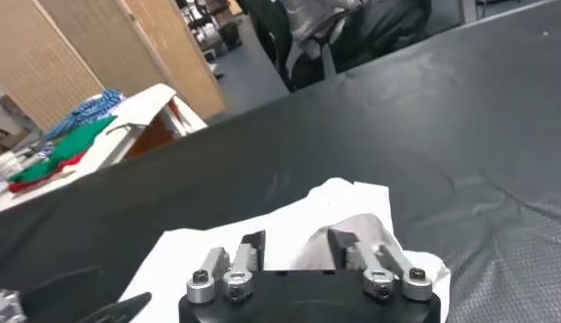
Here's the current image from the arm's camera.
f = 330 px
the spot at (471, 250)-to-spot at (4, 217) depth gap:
57.3 centimeters
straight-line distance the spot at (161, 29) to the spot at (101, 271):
216.6 centimeters
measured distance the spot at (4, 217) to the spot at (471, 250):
102.2 centimeters
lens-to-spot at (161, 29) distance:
226.4 centimeters
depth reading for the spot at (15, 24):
198.2 centimeters
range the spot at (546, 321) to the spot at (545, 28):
38.6 centimeters
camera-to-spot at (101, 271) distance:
46.4 centimeters
